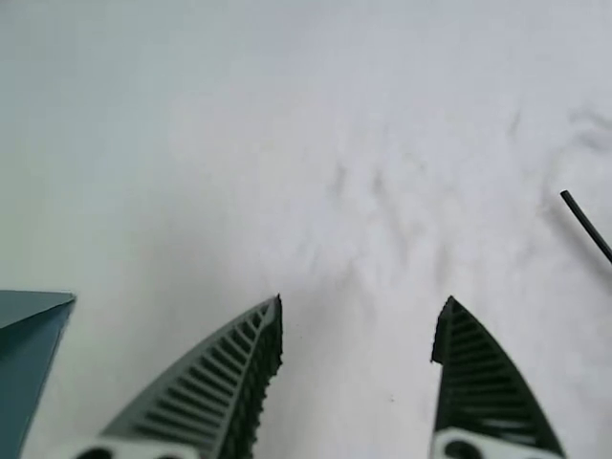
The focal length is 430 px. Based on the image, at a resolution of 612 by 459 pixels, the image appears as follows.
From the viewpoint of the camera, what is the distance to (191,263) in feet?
0.742

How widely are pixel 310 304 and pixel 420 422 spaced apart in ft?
0.220

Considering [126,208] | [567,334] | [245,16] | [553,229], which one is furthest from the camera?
[245,16]

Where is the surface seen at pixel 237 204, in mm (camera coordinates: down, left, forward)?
(-14, 38, 237)

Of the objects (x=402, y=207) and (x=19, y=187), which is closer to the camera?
(x=402, y=207)

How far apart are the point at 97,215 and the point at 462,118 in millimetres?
214

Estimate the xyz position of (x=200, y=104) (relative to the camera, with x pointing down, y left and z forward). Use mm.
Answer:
(-80, 69, 278)

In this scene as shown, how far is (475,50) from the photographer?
0.824ft

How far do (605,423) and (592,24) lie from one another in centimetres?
21.2

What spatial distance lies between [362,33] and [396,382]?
0.694ft

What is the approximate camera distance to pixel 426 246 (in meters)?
0.204

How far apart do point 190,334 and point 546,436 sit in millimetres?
164

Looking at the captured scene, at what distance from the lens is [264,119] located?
26.1 centimetres

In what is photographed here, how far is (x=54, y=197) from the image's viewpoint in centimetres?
26.7

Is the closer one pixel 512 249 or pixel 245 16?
pixel 512 249

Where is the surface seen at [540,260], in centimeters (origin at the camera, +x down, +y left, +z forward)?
(1.3, -10.2, 19.0)

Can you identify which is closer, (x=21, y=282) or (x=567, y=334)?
(x=567, y=334)

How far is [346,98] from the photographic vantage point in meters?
0.255

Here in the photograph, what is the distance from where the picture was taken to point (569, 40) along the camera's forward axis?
0.240m

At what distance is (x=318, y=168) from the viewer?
23.7 centimetres

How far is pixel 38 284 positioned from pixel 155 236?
0.070 metres

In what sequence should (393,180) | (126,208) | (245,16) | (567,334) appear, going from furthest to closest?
(245,16), (126,208), (393,180), (567,334)

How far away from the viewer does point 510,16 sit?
258 millimetres
